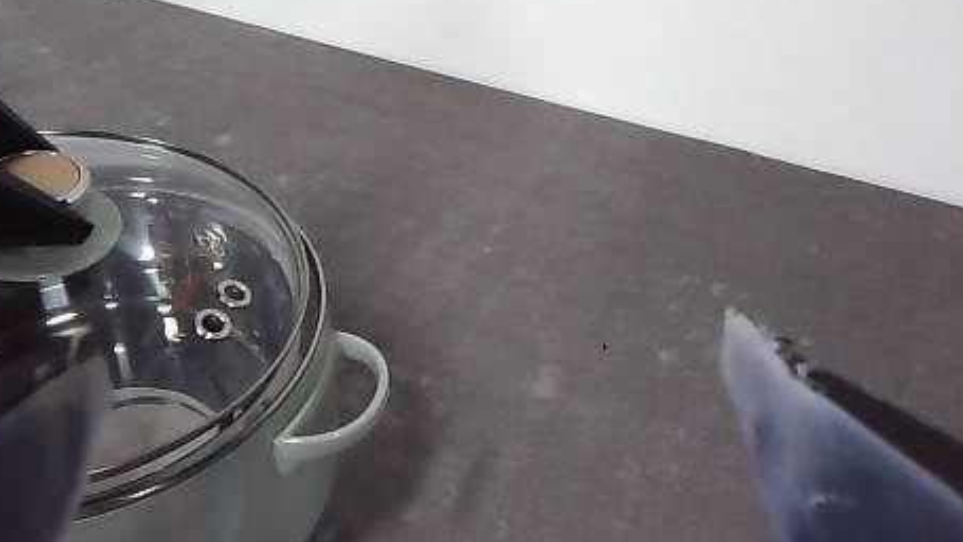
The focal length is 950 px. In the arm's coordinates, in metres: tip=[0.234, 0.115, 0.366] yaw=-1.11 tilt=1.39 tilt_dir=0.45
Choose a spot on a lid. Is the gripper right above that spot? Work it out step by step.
Lid: pixel (193, 305)
Spot straight below the gripper: below the image
Error right in the image ≈ -0.107 m
Error up in the image ≈ 0.313 m
Image right, in the arm's axes = (cos(yaw), sin(yaw)) = (cos(-1.11), sin(-1.11)) = (0.445, -0.896)
Image up, in the arm's axes = (-sin(yaw), cos(yaw)) = (0.896, 0.445)
Move = error right × image right + error up × image up = -0.107 × (0.445, -0.896) + 0.313 × (0.896, 0.445) = (0.233, 0.235) m
Target = tip + move = (0.234, 0.115) + (0.233, 0.235) = (0.467, 0.350) m
Length of the move = √(0.233² + 0.235²) = 0.331 m
Lined up (within 0.02 m)? 0.331 ≥ 0.02, so no
